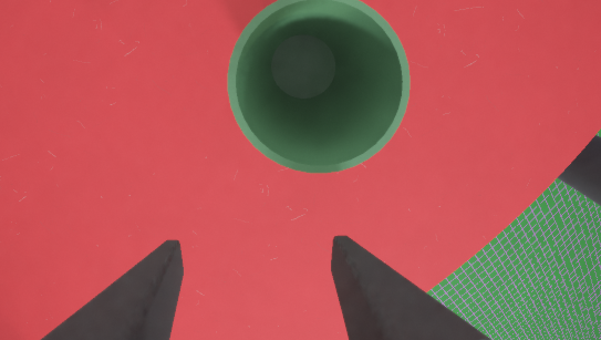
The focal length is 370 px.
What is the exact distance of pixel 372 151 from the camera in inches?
5.41

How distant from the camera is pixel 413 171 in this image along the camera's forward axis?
0.256 meters

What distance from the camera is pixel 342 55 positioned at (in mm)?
203

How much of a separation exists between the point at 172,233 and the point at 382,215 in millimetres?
155

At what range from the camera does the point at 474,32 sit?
226 millimetres

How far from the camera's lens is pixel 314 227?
26.7 cm

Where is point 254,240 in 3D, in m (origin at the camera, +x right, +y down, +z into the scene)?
(-0.033, 0.052, 0.268)

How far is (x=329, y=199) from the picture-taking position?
26.0cm

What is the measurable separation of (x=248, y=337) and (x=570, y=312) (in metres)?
1.471

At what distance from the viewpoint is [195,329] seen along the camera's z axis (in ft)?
0.972

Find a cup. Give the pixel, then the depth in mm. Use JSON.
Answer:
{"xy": [319, 82], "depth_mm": 229}

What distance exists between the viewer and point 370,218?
0.266 meters

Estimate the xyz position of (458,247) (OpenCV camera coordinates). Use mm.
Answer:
(128, 61, 279)
